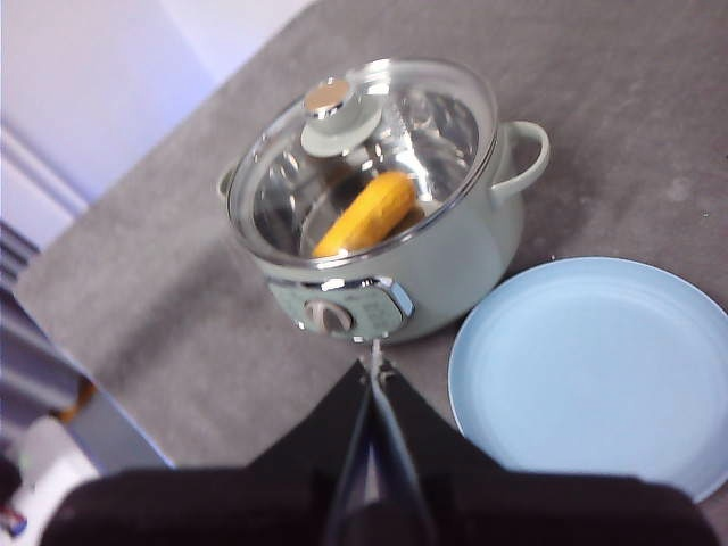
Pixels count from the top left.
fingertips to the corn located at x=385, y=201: 0.336 m
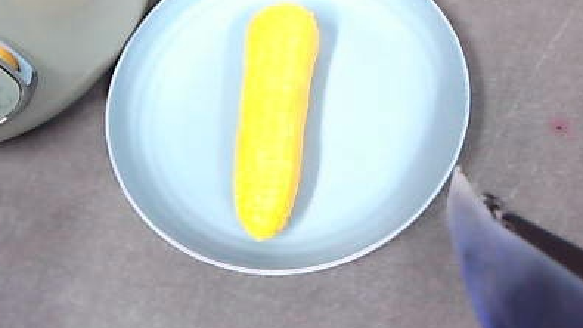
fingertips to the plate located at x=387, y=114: 0.249 m
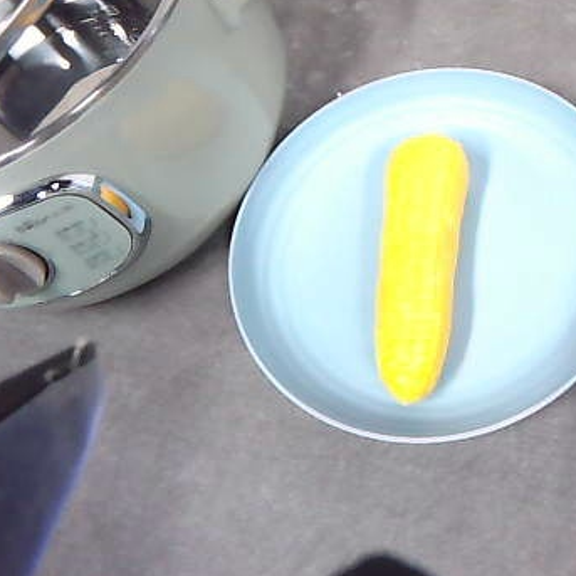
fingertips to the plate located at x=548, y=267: 0.246 m
